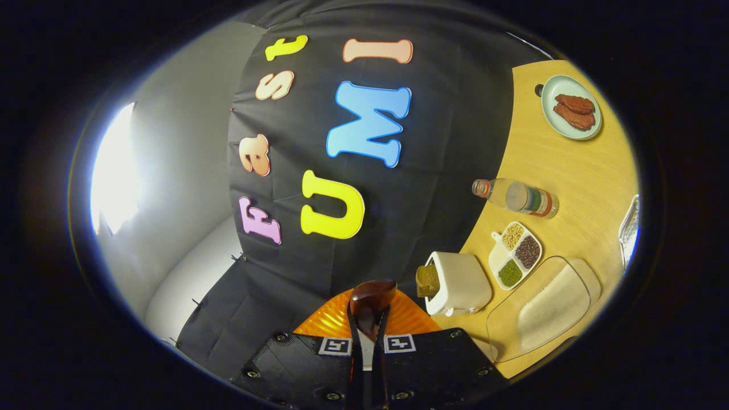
Input: In this image, is the point at (393, 154) over 100 cm away from the camera? Write 1 for yes and 0 for no.
Output: 0
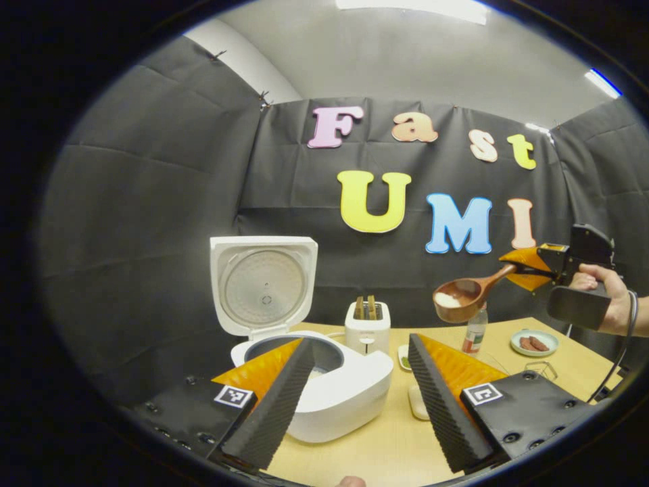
Input: In this image, is the point at (414, 245) over 200 cm away from the camera? Write 1 for yes and 0 for no.
Output: 0
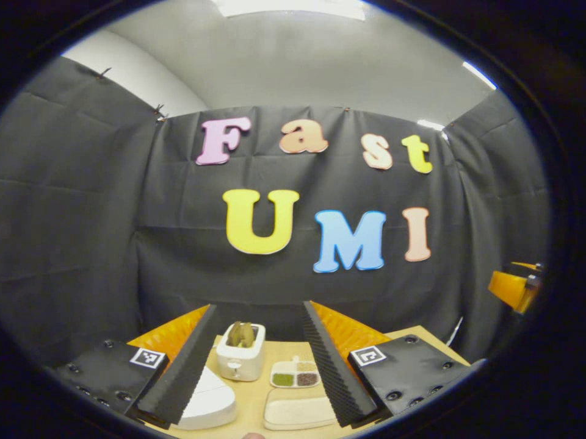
Input: In this image, is the point at (376, 238) over 70 cm away from the camera? Write 1 for yes and 0 for no.
Output: 1
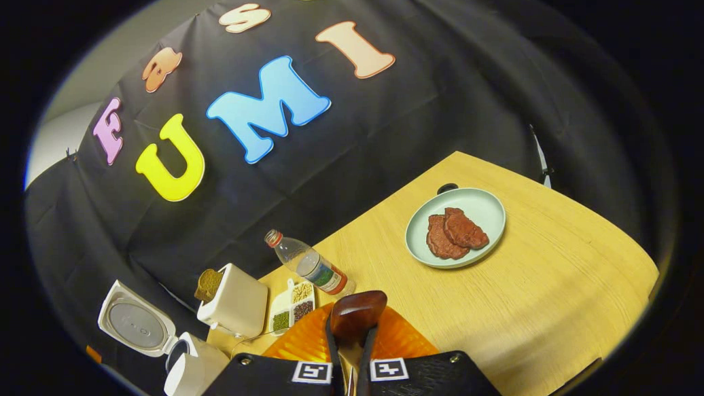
Input: In this image, is the point at (437, 80) over 50 cm away from the camera? Write 1 for yes and 0 for no.
Output: 1
